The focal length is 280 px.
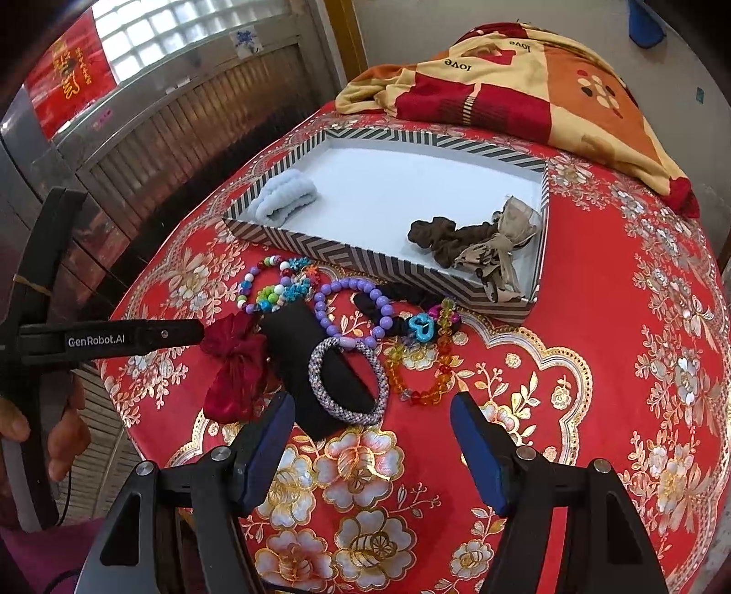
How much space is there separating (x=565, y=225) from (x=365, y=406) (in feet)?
0.92

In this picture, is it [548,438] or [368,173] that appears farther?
[368,173]

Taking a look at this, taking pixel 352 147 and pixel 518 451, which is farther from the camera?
pixel 352 147

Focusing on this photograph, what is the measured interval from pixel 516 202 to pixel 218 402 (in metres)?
0.30

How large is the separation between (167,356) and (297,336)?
178 mm

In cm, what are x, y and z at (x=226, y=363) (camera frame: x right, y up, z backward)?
(-11.5, -3.2, -20.8)

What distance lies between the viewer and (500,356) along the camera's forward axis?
191 mm

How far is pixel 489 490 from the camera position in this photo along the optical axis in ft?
0.23

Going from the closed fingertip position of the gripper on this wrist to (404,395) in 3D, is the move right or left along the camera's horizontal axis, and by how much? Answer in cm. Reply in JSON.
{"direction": "right", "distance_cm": 2.3}

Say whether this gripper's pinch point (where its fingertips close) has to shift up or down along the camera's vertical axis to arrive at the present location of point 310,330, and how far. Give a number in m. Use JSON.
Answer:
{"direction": "up", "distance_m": 0.032}

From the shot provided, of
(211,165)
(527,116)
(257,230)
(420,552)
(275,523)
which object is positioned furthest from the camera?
(211,165)

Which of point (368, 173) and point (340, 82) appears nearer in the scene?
point (368, 173)

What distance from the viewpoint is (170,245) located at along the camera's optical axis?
1.174 ft

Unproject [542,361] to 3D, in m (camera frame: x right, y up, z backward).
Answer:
(0.132, -0.028, -0.182)

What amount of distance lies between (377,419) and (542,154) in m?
0.44

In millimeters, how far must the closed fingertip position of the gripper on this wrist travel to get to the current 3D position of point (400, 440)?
67

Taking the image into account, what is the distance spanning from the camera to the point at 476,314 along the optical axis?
211 millimetres

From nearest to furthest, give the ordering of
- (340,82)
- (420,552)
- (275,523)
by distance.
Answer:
(420,552) → (275,523) → (340,82)

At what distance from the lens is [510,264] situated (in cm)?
18.1

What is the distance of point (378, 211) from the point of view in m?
0.29

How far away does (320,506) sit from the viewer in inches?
6.38

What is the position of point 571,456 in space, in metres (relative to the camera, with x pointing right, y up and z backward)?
(0.144, -0.093, -0.144)

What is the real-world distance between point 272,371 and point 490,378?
0.17m

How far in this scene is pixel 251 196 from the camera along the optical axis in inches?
12.14

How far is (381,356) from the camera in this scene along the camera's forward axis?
20.9 centimetres

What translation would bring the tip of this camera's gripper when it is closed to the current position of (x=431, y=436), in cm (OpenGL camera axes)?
(4.1, -3.8, -4.6)

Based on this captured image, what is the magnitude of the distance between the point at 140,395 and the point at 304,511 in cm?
22.7
